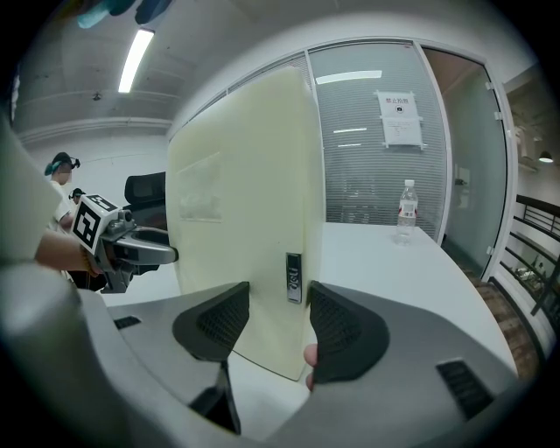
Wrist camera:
How much distance separates the camera from pixel x=376, y=150? Answer in meters. A rough figure will do. Number only.
Answer:
0.73
How far from the camera would you say pixel x=335, y=151 is? Answer in meters. A rough figure will do. Number only.
Answer:
0.86
What's the front-to-back distance from pixel x=188, y=277 to pixel x=350, y=178, relative to the camera? Answer in meters. A rough figure will do. Number only.
Answer:
0.74
What's the z-distance of pixel x=374, y=212 from the camera? Answer in meters. A rough figure will do. Number only.
Answer:
0.85
Estimate how far from the lens pixel x=303, y=268 is. Answer in meters. A rough figure will do. Number only.
Answer:
0.08
Depth estimate for pixel x=348, y=171, please. Answer in meters. A rough figure will do. Number only.
Answer:
0.86
Not the pixel distance, the real one: how far is pixel x=350, y=178 from pixel x=376, y=150? Answer in meters. A rough figure will do. Number only.
Answer:
0.27
